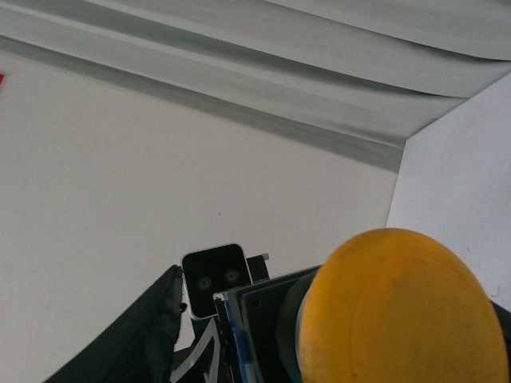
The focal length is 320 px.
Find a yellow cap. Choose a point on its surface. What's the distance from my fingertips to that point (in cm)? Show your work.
Where the fingertips would meet: pixel (280, 266), depth ~ 10.0 cm
Yellow cap: pixel (398, 311), depth ~ 5.8 cm
Ahead = object depth - fingertip depth = 5.8 - 10.0 = -4.2 cm
Right of the fingertips ~ 1.8 cm
Down from the fingertips ~ -0.1 cm
Straight-line distance = sqrt(ahead**2 + right**2 + down**2) = sqrt((-4.2)**2 + 1.8**2 + (-0.1)**2) = 4.6 cm
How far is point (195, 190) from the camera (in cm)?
77.8
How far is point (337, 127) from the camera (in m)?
0.79
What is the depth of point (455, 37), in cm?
43.1
